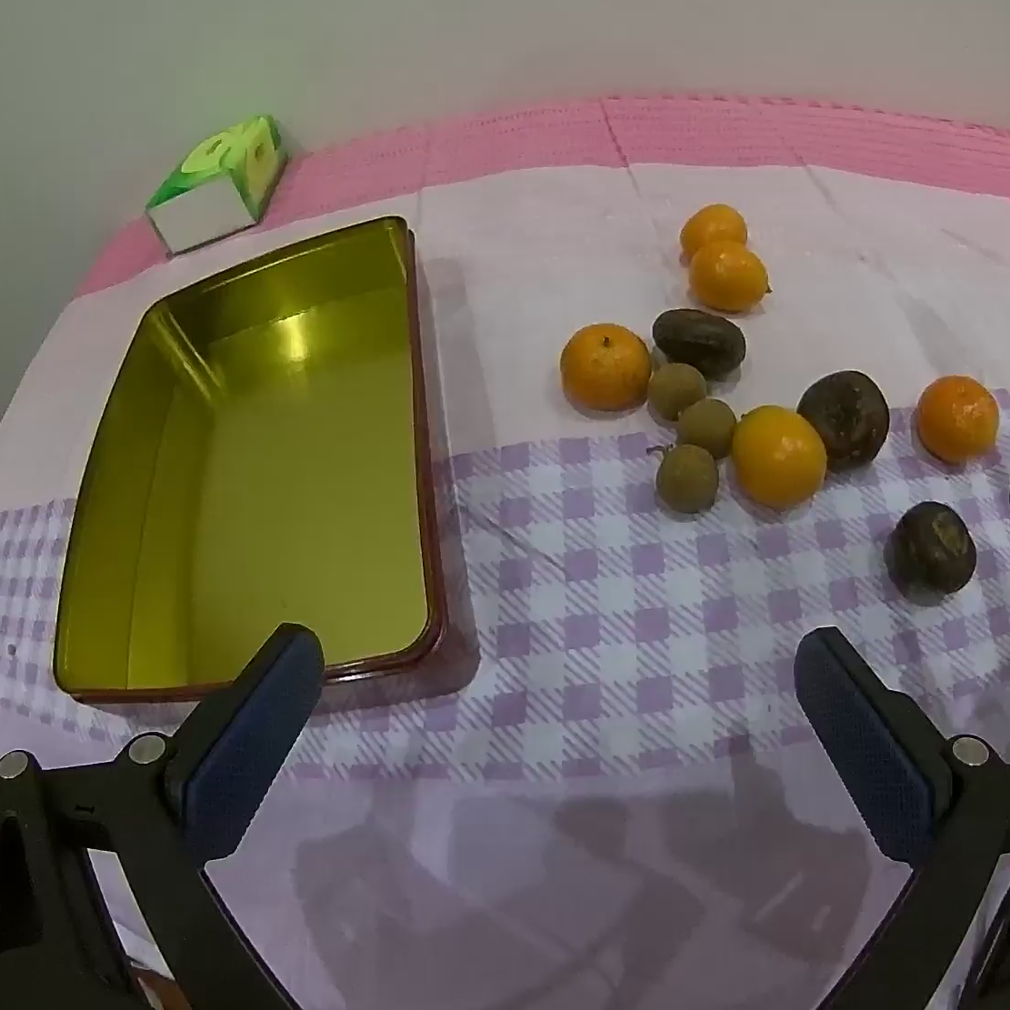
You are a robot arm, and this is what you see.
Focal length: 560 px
the orange fruit at (602, 360)_width ... 0.039 m.
the glossy gold rectangular metal tin distance from viewpoint ... 0.241 m.
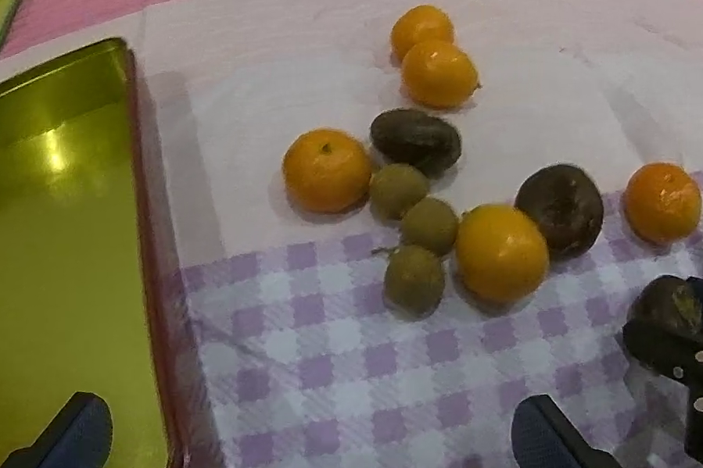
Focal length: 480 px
the wrinkled dark-brown round fruit at (415, 138) distance from viewpoint ... 0.201 m.
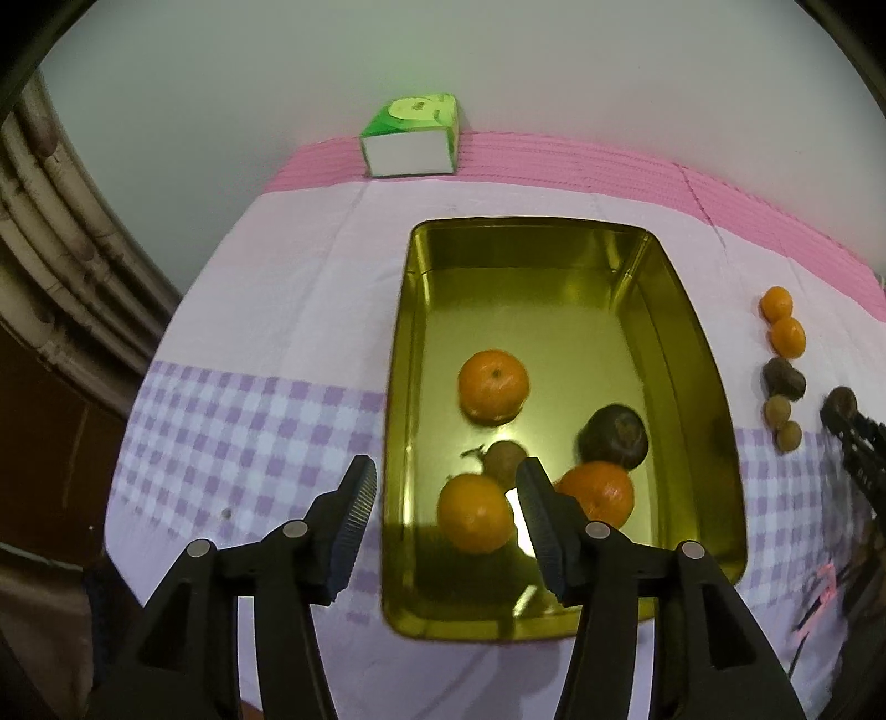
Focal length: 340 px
the orange fruit at (493, 381) distance from viewpoint ... 0.172 m.
